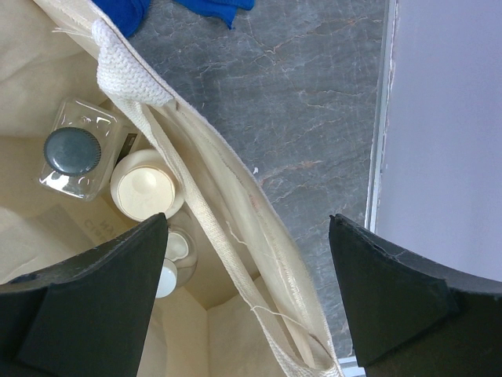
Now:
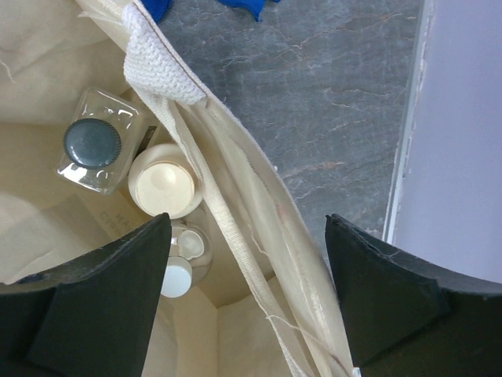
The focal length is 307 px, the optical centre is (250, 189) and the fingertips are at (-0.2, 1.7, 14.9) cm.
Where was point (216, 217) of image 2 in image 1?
[199, 218]
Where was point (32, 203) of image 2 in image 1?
[15, 211]
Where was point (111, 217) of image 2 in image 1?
[96, 225]
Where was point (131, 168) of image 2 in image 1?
[112, 174]
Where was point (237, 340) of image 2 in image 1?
[226, 339]
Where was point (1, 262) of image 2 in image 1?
out of view
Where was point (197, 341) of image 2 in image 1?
[186, 341]
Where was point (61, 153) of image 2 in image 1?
[42, 163]
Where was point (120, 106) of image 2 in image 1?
[98, 114]
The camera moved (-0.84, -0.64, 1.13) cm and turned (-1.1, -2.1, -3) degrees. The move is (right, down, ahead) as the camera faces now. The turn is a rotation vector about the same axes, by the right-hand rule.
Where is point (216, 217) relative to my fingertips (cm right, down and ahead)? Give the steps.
In image 1: (199, 218)
Lens distortion: small
Corrected for the turn = (199, 218) rotated by (1.1, 2.1, 3) degrees = (209, 210)
Disparity in x = 209 - 216 = -7 px, too small to triangulate
Estimated depth ≈ 15.3 cm
Right of the camera = (x - centre x) · depth / focal length = (216 - 250) · 15.3 / 307 = -1.7 cm
Down from the camera = (y - centre y) · depth / focal length = (217 - 189) · 15.3 / 307 = 1.4 cm
From the fingertips = (right, down, depth) - fingertips = (-1.7, 1.4, 15.3) - (-0.2, 1.7, 14.9) = (-1.5, -0.3, 0.4) cm
If I closed now, would that point be between the fingertips? yes
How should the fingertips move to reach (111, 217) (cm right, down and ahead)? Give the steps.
In image 1: (96, 225)
Lens distortion: small
Corrected for the turn = (96, 225) rotated by (1.1, 2.1, 3) degrees = (109, 211)
Disparity in y = 211 - 217 = -6 px, too small to triangulate
Estimated depth ≈ 34.1 cm
Right of the camera ≈ -15.6 cm
Down from the camera ≈ 3.2 cm
From the fingertips = (right, down, depth) - fingertips = (-15.6, 3.2, 34.1) - (-0.2, 1.7, 14.9) = (-15.4, 1.5, 19.2) cm
If I closed now, would that point be between the fingertips? no
